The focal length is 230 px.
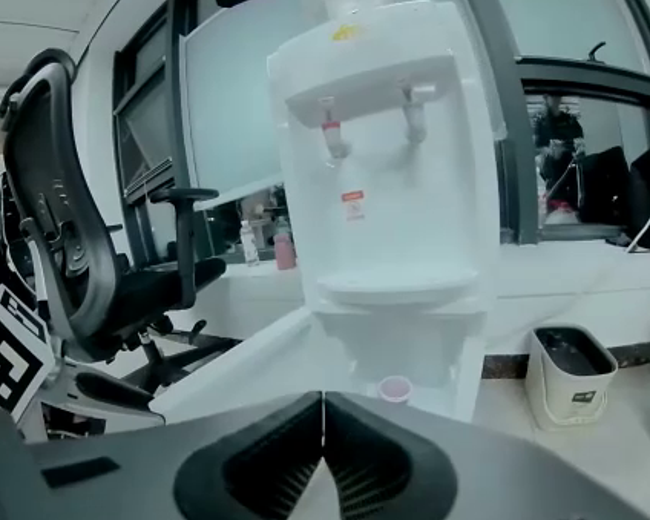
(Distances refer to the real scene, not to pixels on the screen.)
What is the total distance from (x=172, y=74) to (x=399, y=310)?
1770mm

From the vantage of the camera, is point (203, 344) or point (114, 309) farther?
point (203, 344)

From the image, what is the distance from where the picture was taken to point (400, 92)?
264 mm

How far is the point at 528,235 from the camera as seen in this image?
64.7cm

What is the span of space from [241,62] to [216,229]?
0.945 m

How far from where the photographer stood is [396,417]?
77 mm

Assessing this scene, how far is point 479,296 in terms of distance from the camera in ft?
0.896

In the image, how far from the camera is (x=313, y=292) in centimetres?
37.1

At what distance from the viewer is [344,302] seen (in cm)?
34.9

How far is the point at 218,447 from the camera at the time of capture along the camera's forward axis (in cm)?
5.7

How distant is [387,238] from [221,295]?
79.1 centimetres

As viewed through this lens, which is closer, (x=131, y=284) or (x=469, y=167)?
(x=469, y=167)

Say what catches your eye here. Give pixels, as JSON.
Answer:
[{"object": "water dispenser", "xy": [382, 181]}]

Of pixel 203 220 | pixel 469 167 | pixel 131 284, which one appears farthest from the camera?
pixel 203 220

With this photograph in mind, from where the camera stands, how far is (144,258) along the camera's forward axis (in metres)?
1.663

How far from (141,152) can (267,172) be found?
126.8 centimetres

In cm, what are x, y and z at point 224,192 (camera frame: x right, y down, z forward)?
(-54.1, -36.8, 118.7)

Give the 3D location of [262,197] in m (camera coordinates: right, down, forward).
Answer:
(-0.324, -0.331, 1.185)
